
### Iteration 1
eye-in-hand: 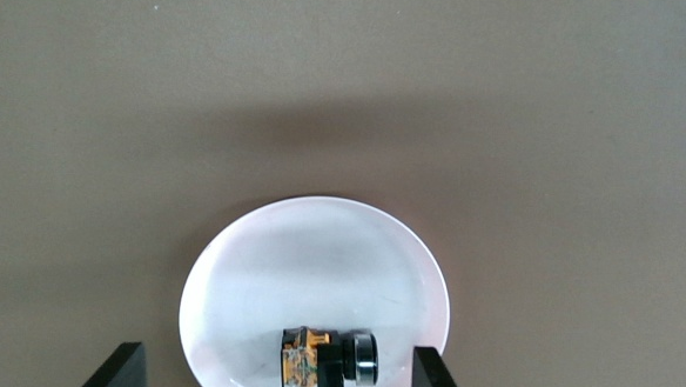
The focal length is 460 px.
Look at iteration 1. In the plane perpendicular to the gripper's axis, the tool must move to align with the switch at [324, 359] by 2 cm right and 7 cm down.
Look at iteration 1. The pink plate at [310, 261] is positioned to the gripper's right.

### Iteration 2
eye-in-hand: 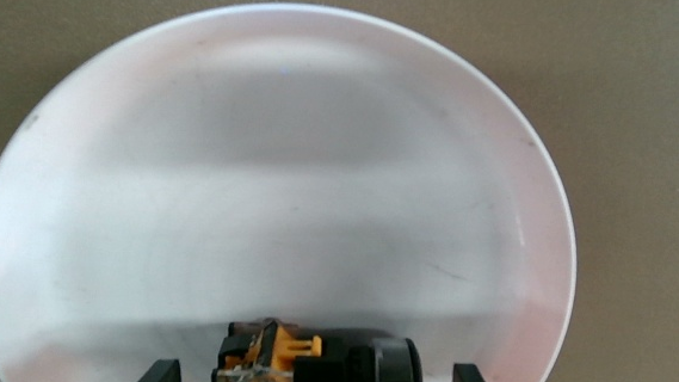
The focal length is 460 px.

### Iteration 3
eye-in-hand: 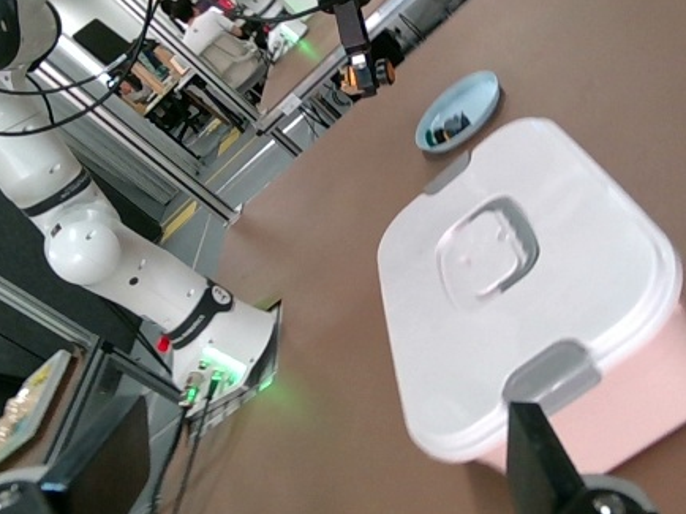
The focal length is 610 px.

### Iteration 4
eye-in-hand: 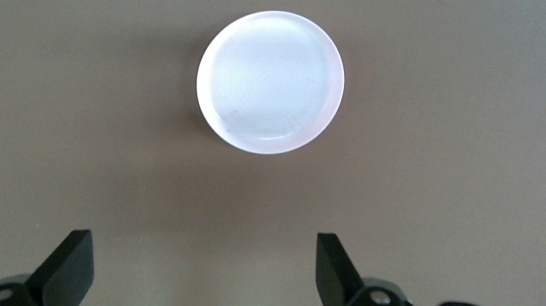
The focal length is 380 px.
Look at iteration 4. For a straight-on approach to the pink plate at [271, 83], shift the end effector 6 cm right and 5 cm up.
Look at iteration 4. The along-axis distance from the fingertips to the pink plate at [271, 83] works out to 34 cm.
